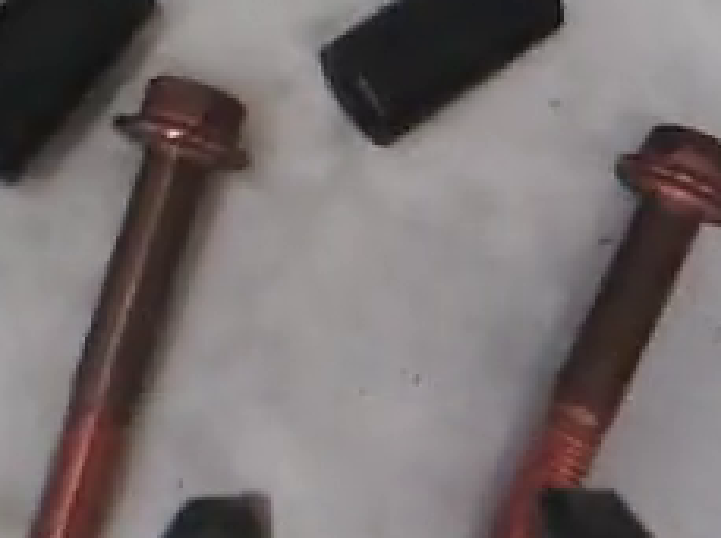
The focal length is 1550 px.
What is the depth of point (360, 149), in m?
0.24
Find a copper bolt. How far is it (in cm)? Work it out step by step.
Pixel: (687, 174)
Edges: (501, 501), (711, 139)
Apparent span = sqrt((711 - 501)^2 + (501 - 139)^2) = 419 px
Real span: about 6.4 cm
Depth = focal length * real span / apparent span = 1550 * 6.4 / 419 = 23.7 cm
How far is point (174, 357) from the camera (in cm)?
22.9
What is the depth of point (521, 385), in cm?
23.7
